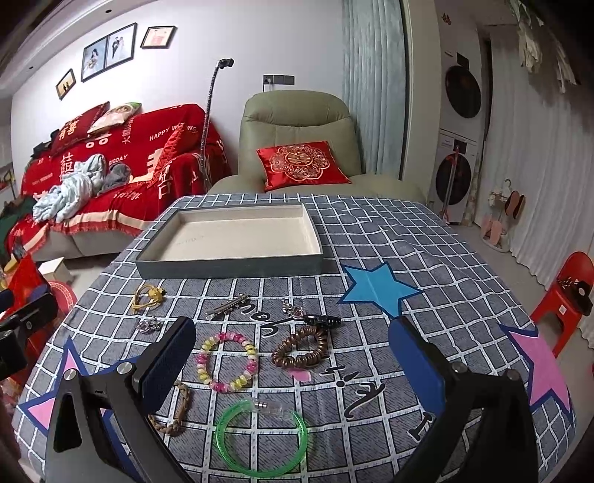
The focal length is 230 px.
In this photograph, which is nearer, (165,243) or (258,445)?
(258,445)

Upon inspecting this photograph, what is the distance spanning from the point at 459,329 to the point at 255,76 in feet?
6.637

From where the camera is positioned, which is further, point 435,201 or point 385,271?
point 435,201

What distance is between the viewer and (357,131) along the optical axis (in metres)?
1.403

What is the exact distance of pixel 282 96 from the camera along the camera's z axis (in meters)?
1.235

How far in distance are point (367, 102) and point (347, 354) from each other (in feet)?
5.111

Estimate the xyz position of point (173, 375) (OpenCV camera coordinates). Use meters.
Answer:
(-0.048, 0.049, 0.074)

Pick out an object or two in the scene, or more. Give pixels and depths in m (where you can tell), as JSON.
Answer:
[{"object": "small pendant", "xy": [293, 310], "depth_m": 0.271}, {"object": "brown coil tie", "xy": [301, 349]}, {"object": "tray", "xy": [230, 266], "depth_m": 0.309}, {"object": "cloth", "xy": [427, 334]}, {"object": "black clip", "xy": [322, 320], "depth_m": 0.237}, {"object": "hair clip", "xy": [227, 307], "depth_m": 0.267}]

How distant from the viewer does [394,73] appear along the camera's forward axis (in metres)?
0.898

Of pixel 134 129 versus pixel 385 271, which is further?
pixel 134 129

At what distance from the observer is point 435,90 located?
929 mm

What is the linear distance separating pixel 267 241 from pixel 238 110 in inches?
64.94

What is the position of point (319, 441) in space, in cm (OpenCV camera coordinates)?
(2.3, 15.3, 14.0)

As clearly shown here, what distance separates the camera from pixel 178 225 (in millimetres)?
466

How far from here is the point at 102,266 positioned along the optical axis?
3.914 feet

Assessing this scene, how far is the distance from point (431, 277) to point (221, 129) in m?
1.814

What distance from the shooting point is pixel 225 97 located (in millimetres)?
1479

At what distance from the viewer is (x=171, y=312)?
259 mm
